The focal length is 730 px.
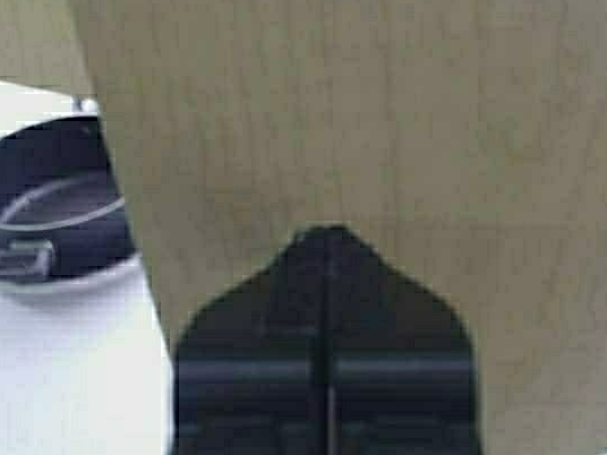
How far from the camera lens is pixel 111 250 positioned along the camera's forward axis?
0.75 metres

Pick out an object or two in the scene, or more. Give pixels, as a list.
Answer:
- tan wood-grain cabinet door [415,137]

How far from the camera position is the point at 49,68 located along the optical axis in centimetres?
51.8

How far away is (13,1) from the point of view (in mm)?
493

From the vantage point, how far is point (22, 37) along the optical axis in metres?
0.51

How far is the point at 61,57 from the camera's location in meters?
0.51

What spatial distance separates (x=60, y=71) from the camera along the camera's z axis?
515 millimetres
